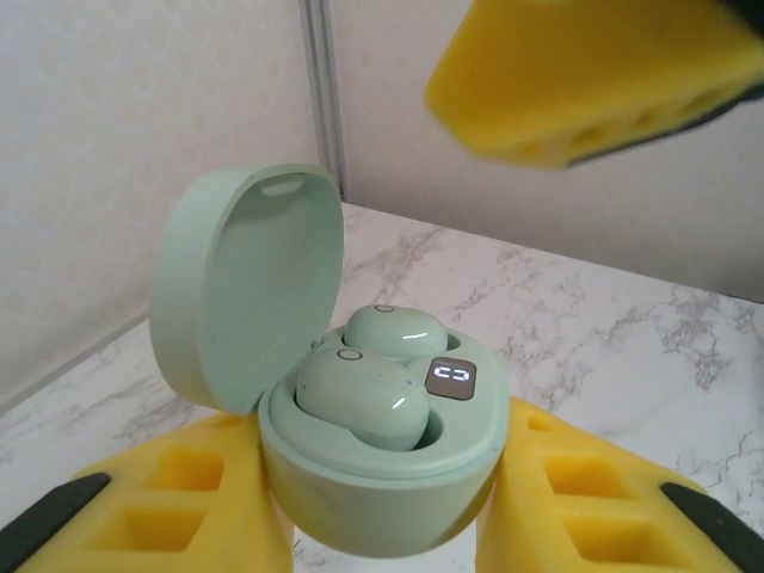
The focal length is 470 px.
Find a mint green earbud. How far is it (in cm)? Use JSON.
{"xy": [362, 393], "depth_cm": 6.7}
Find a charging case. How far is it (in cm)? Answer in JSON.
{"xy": [247, 273], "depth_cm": 8.2}
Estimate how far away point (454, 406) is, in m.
0.07
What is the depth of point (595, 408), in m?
0.44
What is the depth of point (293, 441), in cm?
6.3
